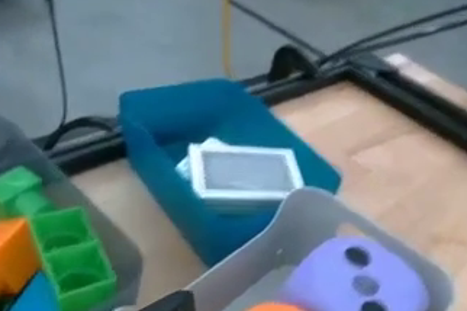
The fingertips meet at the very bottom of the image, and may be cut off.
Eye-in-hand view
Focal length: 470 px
hand lined up w/ the purple die to within 50 mm?
a: Yes b: No
b
left/right distance from the fingertips to the blue bin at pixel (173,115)
a: right: 137 mm b: left: 137 mm
b
Looking at the gripper, is the green brick at pixel (15,198) off to its left or its right?
a: left b: right
a
What's the range from the camera to the blue bin?
a: 224 mm b: 460 mm
b
